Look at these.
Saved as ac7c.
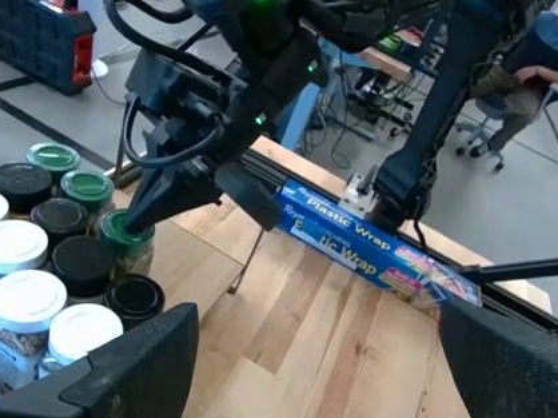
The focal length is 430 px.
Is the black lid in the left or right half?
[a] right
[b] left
[b] left

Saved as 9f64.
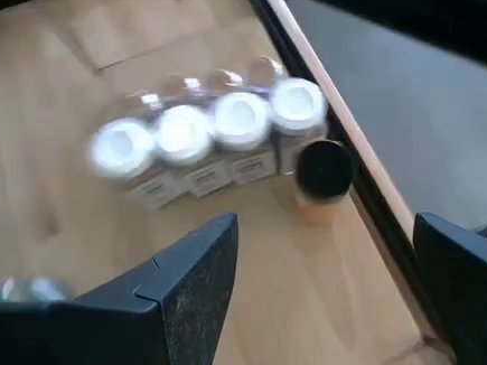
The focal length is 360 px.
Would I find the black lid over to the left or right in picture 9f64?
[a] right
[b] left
[a] right

